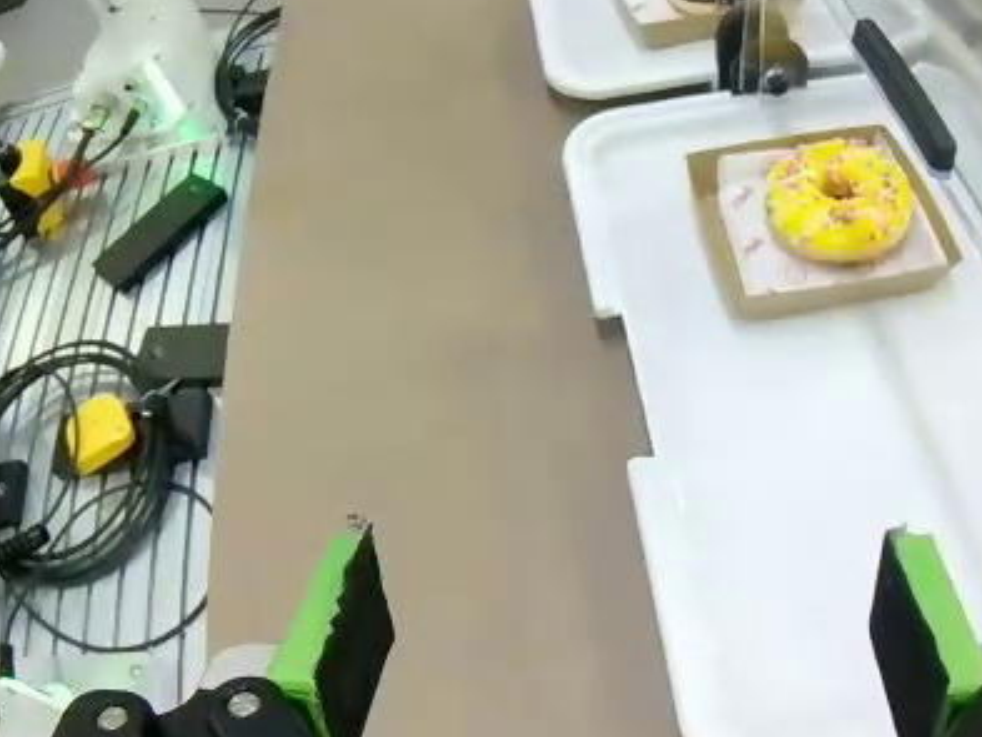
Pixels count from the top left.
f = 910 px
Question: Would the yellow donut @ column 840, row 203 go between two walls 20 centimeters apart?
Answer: Yes.

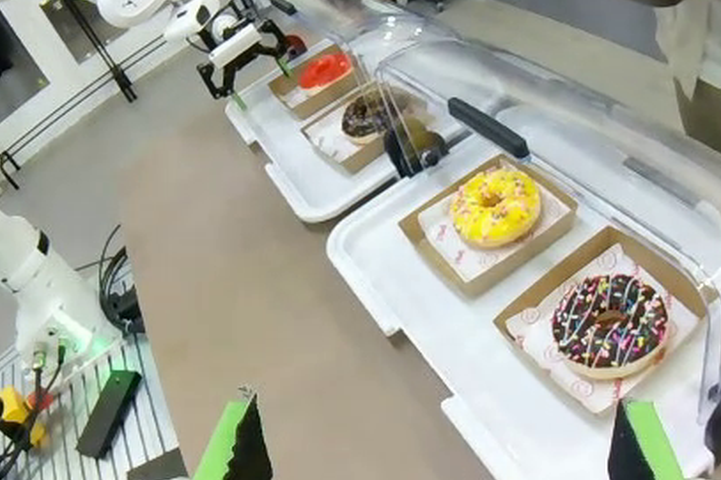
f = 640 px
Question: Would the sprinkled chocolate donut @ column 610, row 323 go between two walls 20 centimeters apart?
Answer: Yes.

